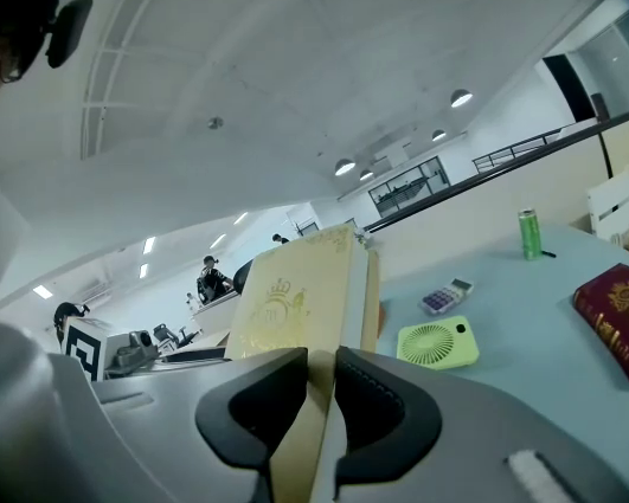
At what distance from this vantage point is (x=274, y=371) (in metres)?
0.07

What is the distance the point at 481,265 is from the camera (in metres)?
0.46

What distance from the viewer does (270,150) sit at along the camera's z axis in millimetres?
3746

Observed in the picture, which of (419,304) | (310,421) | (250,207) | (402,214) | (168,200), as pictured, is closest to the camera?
(310,421)

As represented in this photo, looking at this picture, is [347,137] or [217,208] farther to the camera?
[347,137]

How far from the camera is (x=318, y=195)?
5.62m

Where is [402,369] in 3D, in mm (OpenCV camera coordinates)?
(40, 55, 67)

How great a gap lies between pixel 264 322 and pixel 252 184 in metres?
3.73

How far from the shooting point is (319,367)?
0.10 m

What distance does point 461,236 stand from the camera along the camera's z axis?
59.3cm

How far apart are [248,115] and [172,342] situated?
5375 millimetres

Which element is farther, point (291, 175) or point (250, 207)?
point (291, 175)

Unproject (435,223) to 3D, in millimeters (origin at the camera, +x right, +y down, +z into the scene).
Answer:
(484, -119, 629)

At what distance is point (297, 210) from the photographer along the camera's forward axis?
18.870ft

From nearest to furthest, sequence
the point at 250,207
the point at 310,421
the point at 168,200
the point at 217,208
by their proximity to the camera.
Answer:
the point at 310,421 → the point at 168,200 → the point at 217,208 → the point at 250,207

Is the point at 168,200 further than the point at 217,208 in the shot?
No

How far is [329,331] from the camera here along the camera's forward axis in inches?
4.28

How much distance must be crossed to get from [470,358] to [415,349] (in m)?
0.12

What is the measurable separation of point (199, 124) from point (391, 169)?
19.675 feet

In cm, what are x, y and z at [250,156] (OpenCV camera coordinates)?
(-131.5, -193.9, 335.1)

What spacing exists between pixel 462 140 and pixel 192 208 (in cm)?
793.5

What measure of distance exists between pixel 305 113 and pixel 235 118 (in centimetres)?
135.6

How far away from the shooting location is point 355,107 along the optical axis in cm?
333.1
